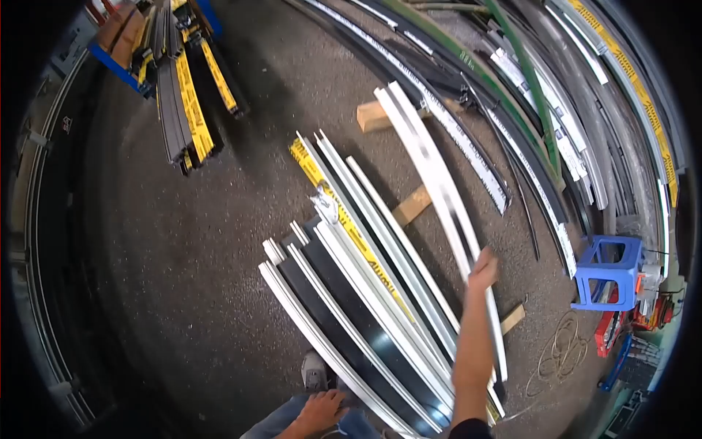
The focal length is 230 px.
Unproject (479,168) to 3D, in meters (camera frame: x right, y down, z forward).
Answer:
(0.473, -0.201, 0.702)

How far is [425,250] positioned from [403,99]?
545 millimetres

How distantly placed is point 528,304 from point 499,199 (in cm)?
58.4

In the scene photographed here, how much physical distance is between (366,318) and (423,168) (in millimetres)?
510

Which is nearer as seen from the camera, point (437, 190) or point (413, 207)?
point (437, 190)

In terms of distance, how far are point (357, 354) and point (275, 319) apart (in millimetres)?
337

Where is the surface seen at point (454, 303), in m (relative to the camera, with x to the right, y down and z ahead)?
(0.428, 0.326, 0.808)

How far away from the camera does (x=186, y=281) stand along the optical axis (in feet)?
2.57

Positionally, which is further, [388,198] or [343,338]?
[388,198]

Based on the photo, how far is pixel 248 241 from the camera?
804mm

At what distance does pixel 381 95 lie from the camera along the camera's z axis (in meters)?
0.68

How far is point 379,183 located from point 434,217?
0.805ft

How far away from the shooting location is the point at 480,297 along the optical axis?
1.483 feet

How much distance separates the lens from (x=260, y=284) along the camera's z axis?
2.578 ft

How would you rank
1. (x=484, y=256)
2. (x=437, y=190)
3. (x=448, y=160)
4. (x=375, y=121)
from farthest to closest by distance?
(x=448, y=160)
(x=375, y=121)
(x=437, y=190)
(x=484, y=256)

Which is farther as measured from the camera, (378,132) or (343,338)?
(378,132)

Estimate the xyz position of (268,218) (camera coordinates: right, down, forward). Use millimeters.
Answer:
(-307, -21, 814)

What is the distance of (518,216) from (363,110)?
83.2cm

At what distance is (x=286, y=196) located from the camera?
81.8 cm

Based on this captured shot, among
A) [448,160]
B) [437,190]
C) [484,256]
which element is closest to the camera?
[484,256]

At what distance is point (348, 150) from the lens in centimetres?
83.7

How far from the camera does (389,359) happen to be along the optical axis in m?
0.66

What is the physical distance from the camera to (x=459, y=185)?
839 millimetres
